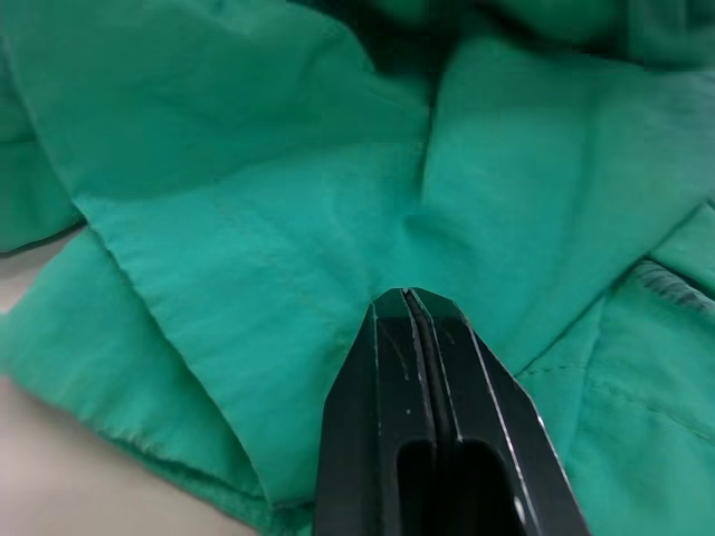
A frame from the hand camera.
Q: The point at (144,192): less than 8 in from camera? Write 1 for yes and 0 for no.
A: 1
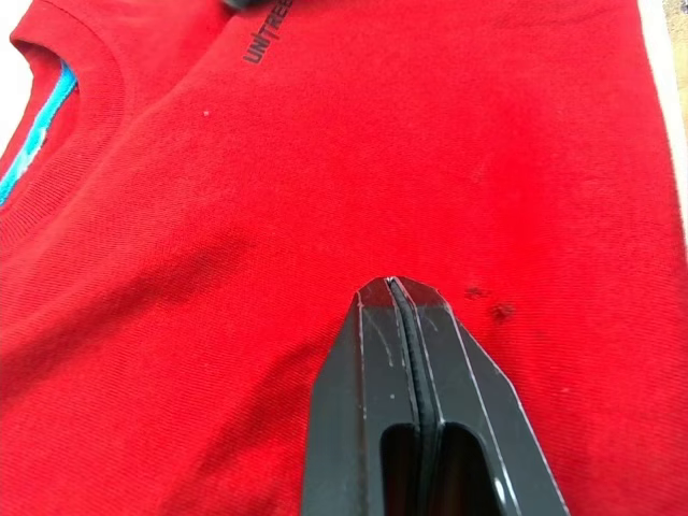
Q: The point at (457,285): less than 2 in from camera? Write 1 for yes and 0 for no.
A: 0
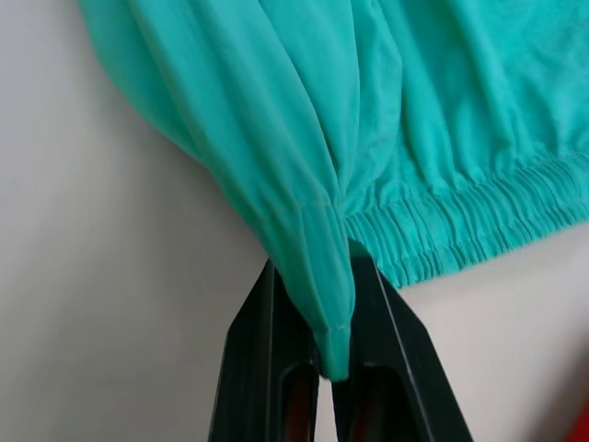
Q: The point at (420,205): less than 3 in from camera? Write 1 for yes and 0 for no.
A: 0
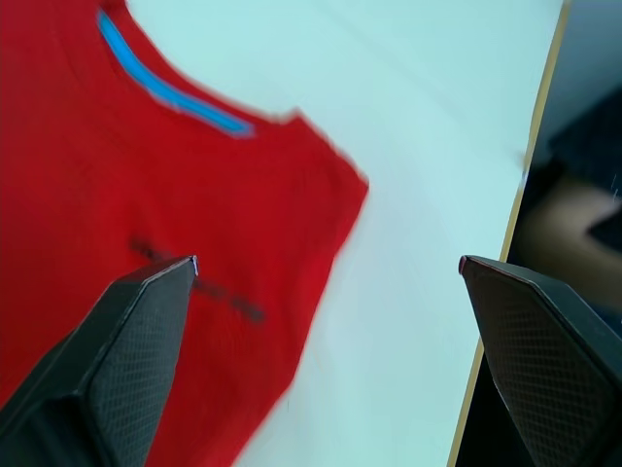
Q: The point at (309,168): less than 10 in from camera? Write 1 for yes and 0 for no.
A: 1
